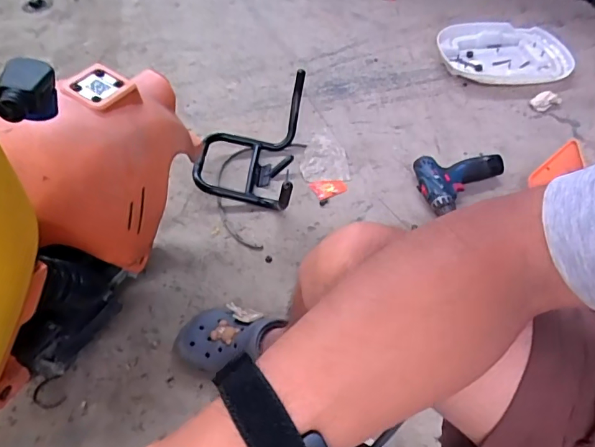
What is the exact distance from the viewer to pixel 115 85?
0.510 m

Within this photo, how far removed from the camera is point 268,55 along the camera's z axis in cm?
121.4

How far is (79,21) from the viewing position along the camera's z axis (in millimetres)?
1392

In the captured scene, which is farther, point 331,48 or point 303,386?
point 331,48

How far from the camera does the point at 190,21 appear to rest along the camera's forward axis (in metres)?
1.348

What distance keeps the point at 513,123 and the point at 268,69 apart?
0.658 metres

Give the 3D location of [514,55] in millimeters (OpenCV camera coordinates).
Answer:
(654, -507, 1296)

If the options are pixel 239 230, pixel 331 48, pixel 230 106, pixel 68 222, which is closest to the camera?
pixel 68 222

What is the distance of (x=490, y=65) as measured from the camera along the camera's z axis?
4.120ft

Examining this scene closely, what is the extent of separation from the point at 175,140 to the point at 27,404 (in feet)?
1.466

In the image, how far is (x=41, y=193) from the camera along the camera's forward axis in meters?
0.438

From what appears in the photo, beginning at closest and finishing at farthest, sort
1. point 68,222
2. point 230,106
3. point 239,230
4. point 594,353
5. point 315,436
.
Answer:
point 315,436, point 594,353, point 68,222, point 239,230, point 230,106

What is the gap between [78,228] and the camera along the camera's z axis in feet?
1.550

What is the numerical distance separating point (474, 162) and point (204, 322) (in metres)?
0.640

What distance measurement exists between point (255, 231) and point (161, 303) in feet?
0.720

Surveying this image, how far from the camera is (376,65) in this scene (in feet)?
4.123

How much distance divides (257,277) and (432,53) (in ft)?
3.043

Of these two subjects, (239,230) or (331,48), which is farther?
(331,48)

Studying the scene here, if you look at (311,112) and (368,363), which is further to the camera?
(311,112)

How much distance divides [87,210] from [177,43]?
975 millimetres

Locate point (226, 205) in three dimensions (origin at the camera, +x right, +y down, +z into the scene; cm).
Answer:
(-14.2, -3.7, 90.6)

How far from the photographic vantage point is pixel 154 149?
551 mm

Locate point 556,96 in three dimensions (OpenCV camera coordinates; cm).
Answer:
(69.9, -34.2, 115.3)
